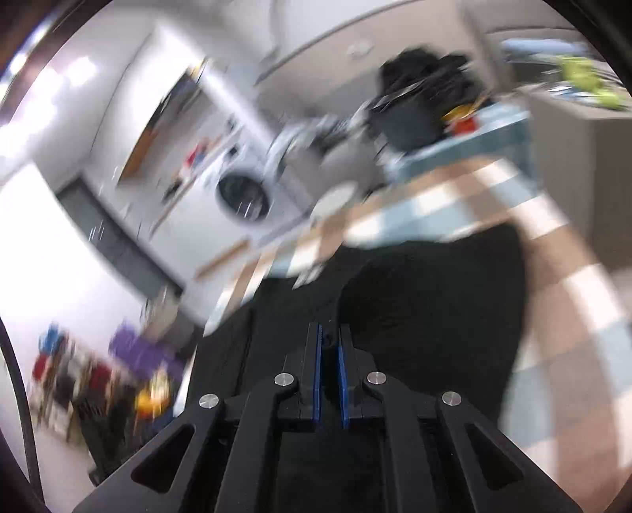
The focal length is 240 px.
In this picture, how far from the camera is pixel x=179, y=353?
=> 1.47 meters
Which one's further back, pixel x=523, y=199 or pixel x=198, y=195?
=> pixel x=198, y=195
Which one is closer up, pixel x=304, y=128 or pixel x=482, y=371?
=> pixel x=482, y=371
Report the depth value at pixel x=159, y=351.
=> 1.41 meters
